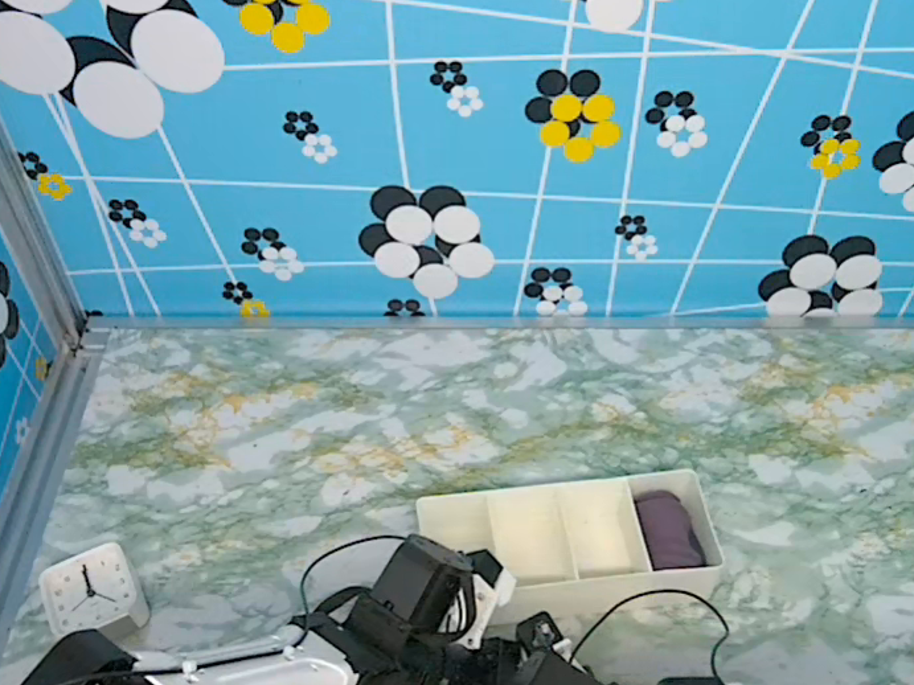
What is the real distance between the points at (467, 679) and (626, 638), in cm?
22.2
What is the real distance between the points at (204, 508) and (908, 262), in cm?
88.3
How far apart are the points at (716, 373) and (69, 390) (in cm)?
78.7
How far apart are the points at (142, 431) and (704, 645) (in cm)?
66.6
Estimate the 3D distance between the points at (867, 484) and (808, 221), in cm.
31.7
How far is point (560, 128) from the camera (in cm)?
105.7
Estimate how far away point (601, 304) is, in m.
1.261
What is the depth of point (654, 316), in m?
1.264
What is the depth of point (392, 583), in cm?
73.1
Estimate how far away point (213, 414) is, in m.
1.137
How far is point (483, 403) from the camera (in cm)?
114.9
